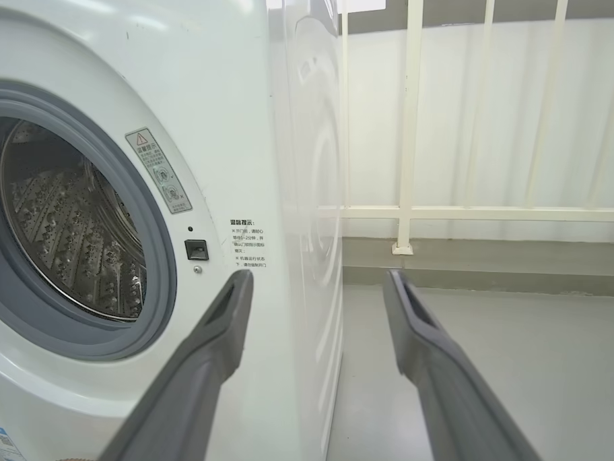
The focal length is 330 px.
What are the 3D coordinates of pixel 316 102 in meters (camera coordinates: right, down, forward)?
(0.010, -0.149, 0.382)

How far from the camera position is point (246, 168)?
263 millimetres

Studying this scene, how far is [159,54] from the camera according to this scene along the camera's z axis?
0.242 metres

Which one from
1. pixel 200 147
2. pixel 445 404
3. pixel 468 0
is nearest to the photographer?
pixel 445 404

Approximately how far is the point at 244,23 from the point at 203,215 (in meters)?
0.161

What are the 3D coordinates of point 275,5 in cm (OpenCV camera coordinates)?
(-2.3, -16.1, 23.1)

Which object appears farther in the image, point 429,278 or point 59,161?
point 429,278

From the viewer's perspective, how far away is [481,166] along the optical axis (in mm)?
1076

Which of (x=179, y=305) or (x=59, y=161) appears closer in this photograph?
(x=179, y=305)

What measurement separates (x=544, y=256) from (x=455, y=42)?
2.543 ft

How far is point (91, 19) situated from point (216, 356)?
288mm

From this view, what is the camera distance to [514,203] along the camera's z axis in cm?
110.1

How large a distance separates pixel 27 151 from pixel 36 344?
275 mm

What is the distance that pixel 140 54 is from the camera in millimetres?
245

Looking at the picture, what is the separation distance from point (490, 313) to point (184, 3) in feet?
3.442

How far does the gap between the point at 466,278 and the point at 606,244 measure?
575 millimetres

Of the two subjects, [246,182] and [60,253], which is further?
[60,253]

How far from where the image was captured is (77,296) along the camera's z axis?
0.517 m

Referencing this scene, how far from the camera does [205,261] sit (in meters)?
0.325

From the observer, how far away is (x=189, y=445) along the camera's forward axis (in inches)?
2.33

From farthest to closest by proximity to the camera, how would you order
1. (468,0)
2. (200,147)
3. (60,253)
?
(468,0), (60,253), (200,147)

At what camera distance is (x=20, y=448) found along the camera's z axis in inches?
20.13

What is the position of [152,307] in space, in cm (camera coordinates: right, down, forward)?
(-16.7, 8.3, 35.5)
